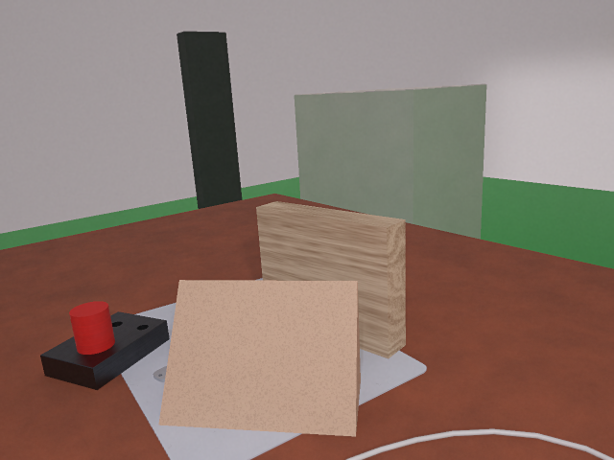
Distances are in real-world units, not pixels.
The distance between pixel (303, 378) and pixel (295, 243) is 6 inches.
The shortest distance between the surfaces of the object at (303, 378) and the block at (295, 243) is 2 inches.
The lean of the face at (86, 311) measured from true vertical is 88 degrees.
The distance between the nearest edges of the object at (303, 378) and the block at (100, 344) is 3 inches.
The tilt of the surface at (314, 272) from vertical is 0 degrees.
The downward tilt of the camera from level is 16 degrees.
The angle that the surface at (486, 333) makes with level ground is 0 degrees.
